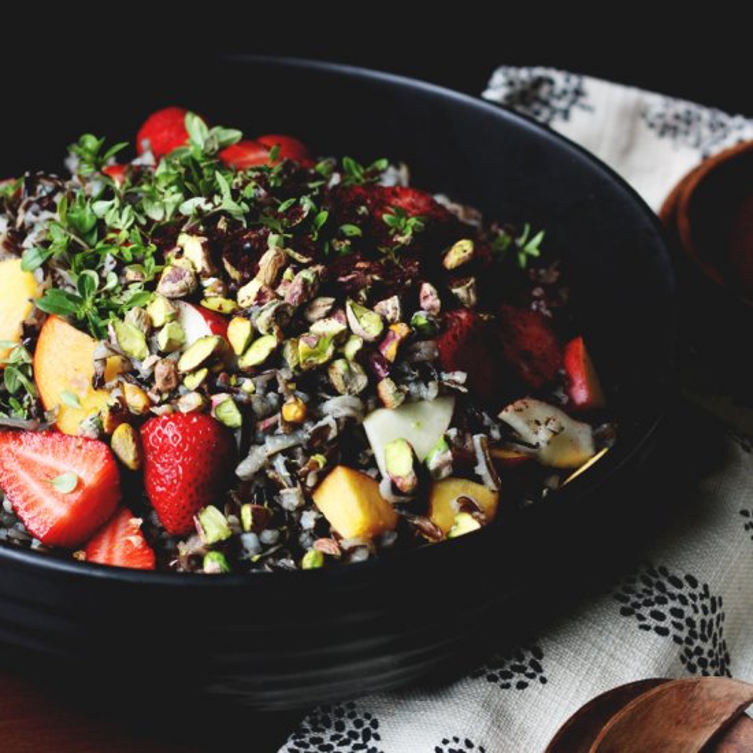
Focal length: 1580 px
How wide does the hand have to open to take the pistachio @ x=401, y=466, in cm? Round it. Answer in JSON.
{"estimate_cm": 1}
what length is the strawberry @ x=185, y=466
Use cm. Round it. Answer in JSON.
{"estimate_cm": 3}
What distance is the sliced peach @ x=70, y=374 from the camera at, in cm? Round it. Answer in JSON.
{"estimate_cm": 47}
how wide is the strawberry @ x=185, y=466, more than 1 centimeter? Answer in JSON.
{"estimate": true}
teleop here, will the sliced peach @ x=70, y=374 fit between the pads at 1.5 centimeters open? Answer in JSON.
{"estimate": false}
